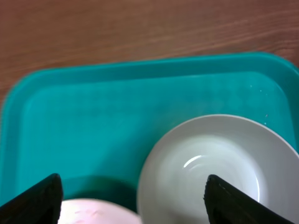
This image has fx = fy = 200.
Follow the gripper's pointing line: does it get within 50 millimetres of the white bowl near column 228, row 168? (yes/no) no
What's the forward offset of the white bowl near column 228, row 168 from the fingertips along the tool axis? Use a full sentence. Measured along the approach axis, the fingertips are short of the white bowl near column 228, row 168 by 75 millimetres.
